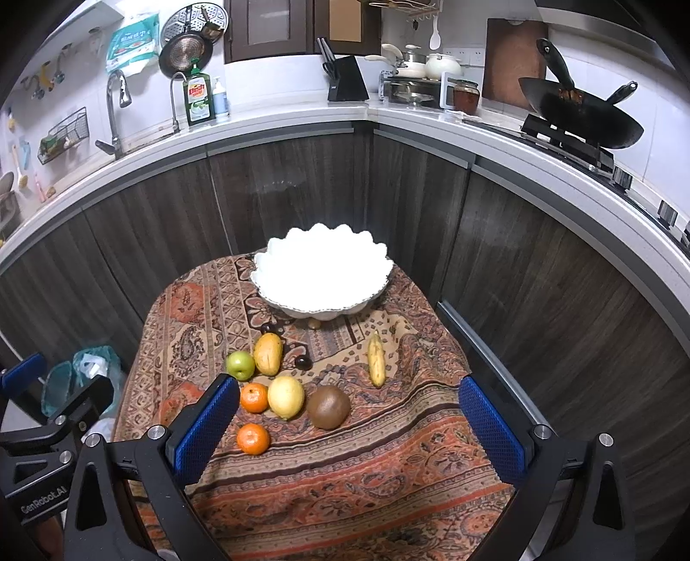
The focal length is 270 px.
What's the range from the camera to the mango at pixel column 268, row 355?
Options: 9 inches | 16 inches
16 inches
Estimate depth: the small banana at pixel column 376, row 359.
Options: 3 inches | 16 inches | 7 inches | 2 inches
16 inches
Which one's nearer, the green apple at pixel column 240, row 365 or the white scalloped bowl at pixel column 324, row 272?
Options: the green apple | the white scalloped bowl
the green apple
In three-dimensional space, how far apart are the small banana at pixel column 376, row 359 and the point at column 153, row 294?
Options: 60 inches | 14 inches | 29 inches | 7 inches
29 inches
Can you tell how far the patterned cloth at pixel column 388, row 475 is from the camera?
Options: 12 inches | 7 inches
12 inches
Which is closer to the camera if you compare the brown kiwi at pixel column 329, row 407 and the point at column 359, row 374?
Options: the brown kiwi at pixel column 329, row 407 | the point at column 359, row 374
the brown kiwi at pixel column 329, row 407
